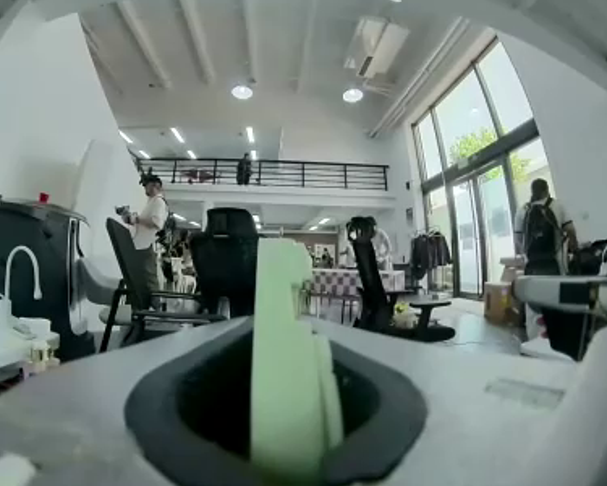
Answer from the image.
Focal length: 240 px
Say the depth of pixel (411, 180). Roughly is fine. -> 576 centimetres.
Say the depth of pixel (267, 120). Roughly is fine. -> 630 centimetres.
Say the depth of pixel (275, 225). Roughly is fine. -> 728 centimetres.
